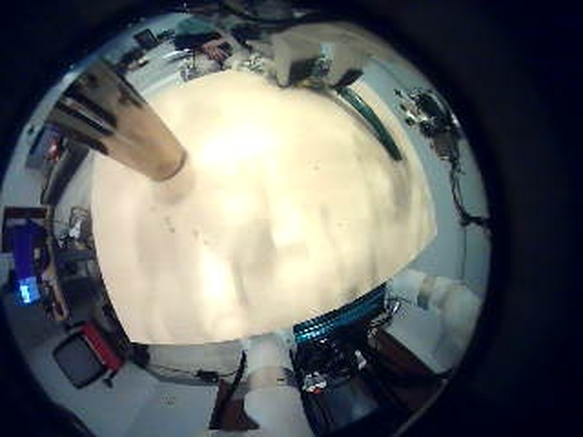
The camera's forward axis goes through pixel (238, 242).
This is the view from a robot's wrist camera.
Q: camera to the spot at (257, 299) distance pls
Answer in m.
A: Depth: 0.262 meters.
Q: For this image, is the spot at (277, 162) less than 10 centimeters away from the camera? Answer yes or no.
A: no
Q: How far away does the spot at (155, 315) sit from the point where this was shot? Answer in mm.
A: It's roughly 281 millimeters from the lens.
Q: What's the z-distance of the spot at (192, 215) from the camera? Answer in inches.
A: It's about 10.3 inches away.
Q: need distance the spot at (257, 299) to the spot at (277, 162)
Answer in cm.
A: Around 28.0 centimeters.
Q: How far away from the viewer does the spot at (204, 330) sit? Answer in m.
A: The depth is 0.273 meters.
